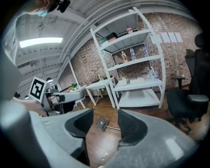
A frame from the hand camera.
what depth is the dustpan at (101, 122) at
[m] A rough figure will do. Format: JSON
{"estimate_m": 0.87}

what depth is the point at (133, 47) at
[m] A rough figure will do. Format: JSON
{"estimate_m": 1.01}

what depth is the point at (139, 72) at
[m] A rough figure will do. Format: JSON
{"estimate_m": 1.18}

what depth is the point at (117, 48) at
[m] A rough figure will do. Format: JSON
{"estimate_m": 1.03}

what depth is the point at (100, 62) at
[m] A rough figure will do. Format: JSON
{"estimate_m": 1.62}

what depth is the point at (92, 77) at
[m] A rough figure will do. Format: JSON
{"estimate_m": 2.05}

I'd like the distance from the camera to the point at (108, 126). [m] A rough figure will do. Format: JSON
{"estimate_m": 0.83}

